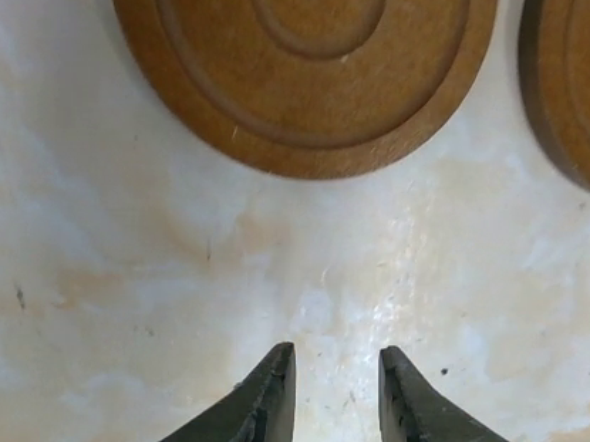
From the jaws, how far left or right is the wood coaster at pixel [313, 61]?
left by 8 mm
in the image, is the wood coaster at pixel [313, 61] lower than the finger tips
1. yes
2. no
2
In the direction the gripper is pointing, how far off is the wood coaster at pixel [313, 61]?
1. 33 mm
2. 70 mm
2
